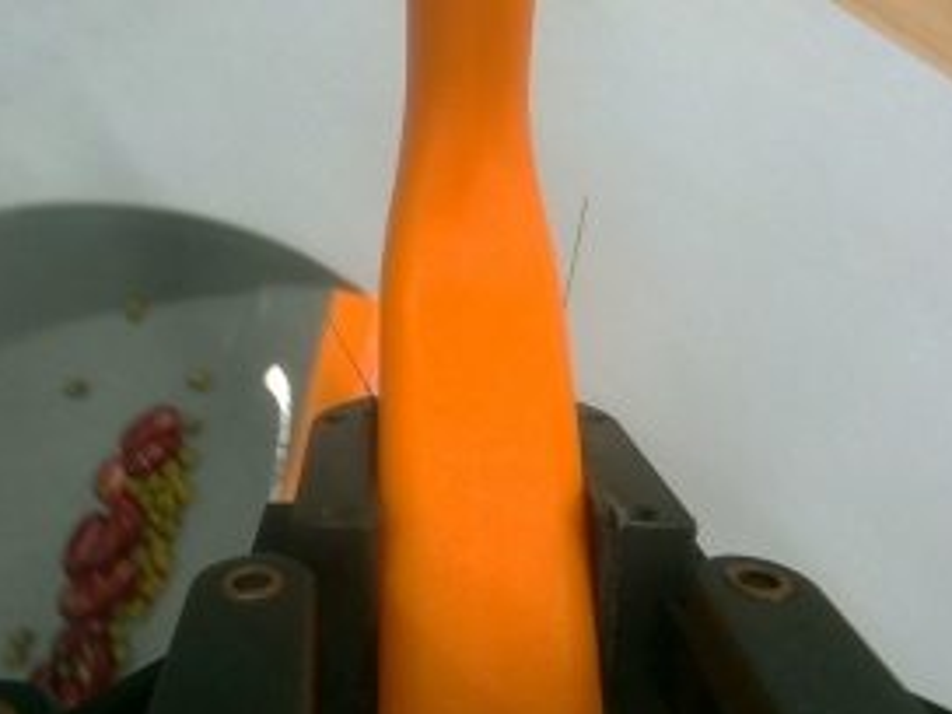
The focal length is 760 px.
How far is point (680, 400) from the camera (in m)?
0.21
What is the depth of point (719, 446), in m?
0.20
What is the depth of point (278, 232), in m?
0.23
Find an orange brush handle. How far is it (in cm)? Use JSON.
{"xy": [491, 708], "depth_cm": 7.3}
